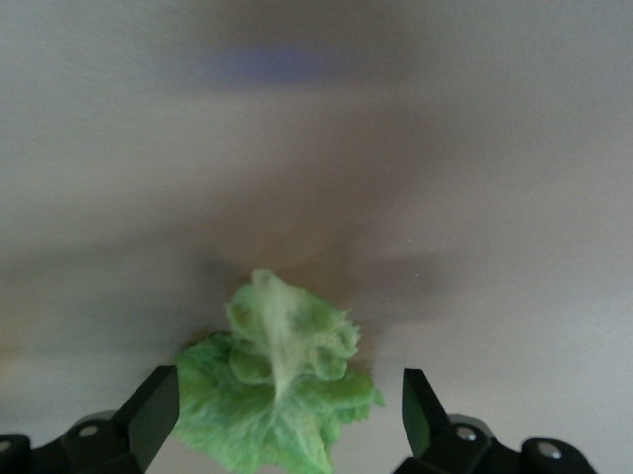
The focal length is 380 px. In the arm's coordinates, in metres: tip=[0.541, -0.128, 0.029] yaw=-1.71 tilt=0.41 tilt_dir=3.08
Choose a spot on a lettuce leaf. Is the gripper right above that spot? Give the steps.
Lettuce leaf: at (271, 392)
Spot straight below the gripper: (293, 367)
Gap right in the image ~ -0.013 m
Gap up in the image ~ -0.030 m
Image right, in the arm's axes = (cos(yaw), sin(yaw)) = (cos(-1.71), sin(-1.71)) = (-0.139, -0.990)
Image up, in the arm's axes = (-sin(yaw), cos(yaw)) = (0.990, -0.139)
Move = gap right * image right + gap up * image up = -0.013 * (-0.139, -0.990) + (-0.030) * (0.990, -0.139) = (-0.028, 0.017) m
Target = tip + move = (0.541, -0.128) + (-0.028, 0.017) = (0.513, -0.111) m
Distance to move = sqrt((-0.028)**2 + 0.017**2) = 0.033 m
Lined up (within 0.02 m)? 0.033 >= 0.02, so no
